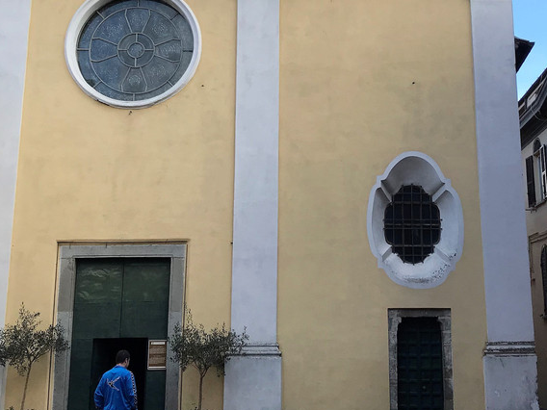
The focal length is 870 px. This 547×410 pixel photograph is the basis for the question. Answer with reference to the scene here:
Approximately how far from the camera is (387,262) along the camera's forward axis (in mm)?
14966

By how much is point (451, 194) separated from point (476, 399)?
3.44 metres

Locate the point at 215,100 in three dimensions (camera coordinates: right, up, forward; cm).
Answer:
(-103, 186, 1554)

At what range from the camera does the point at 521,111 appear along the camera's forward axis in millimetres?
25602

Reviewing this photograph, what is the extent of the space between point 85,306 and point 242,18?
18.9 feet

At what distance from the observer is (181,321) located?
14870 mm

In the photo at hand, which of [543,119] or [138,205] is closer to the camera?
[138,205]

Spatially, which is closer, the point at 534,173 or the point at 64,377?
the point at 64,377

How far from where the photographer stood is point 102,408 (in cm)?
1062

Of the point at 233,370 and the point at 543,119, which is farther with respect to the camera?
the point at 543,119

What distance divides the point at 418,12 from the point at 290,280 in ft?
17.9

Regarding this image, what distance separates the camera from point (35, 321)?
1492cm

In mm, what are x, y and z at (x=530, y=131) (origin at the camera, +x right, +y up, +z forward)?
(7630, 2178, 25367)

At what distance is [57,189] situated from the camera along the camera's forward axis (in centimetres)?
1539

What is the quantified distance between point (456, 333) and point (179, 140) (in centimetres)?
581

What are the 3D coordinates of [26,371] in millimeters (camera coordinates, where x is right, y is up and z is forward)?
(-3996, -2697, 14748)

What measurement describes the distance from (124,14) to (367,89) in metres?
4.78

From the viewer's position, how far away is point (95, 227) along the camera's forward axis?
15223mm

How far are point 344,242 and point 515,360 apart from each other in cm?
344

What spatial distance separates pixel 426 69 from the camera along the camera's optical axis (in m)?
15.5

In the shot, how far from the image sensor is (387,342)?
1462 cm
